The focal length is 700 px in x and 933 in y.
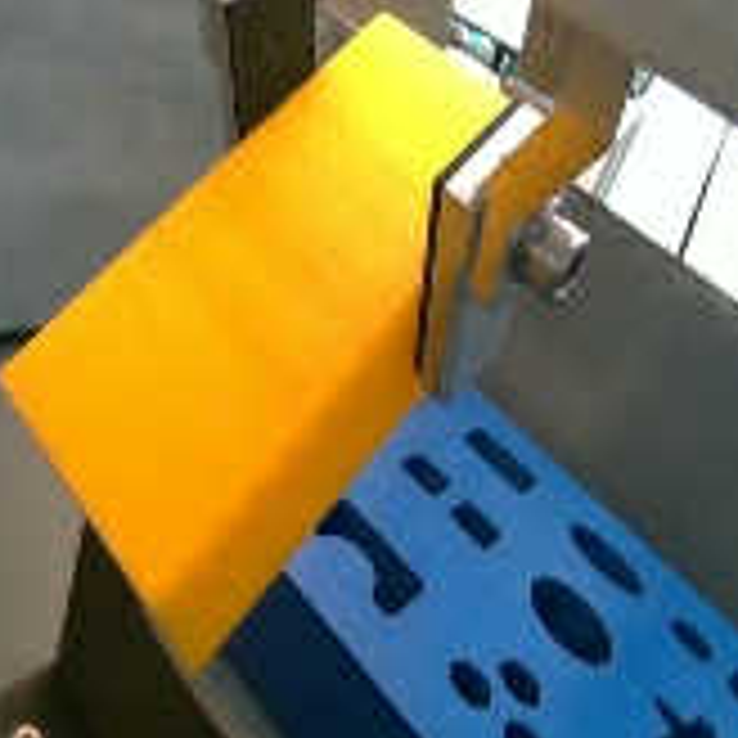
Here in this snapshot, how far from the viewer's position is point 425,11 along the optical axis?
1682mm

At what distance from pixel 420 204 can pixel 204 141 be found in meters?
0.42

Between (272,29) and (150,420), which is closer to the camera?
(150,420)

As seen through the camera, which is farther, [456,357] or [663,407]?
[663,407]

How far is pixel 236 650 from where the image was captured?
293mm

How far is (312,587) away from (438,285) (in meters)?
0.18

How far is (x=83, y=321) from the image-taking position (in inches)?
4.55

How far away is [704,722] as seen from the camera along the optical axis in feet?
1.07

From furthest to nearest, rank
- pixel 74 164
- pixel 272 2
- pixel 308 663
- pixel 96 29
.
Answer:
pixel 96 29, pixel 74 164, pixel 308 663, pixel 272 2

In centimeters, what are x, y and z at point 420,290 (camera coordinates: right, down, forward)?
(0.9, -1.0, 12.0)

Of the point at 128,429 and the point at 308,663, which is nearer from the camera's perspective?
the point at 128,429

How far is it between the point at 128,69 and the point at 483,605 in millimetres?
352

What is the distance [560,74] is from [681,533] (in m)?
0.49

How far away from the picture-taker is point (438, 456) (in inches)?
15.28

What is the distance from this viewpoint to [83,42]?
0.44 metres

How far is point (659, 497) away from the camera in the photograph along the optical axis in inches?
21.17

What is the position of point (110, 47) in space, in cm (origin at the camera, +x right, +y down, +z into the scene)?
(-17.3, -16.1, 46.0)

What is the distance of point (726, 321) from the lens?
0.53 metres

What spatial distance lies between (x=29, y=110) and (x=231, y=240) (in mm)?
346

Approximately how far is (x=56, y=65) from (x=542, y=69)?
401 millimetres

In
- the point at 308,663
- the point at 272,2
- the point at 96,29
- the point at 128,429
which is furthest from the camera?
the point at 96,29

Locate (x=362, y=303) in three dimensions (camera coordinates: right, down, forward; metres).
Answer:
(-0.001, -0.008, 0.118)

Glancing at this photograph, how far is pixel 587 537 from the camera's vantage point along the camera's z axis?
0.41 metres
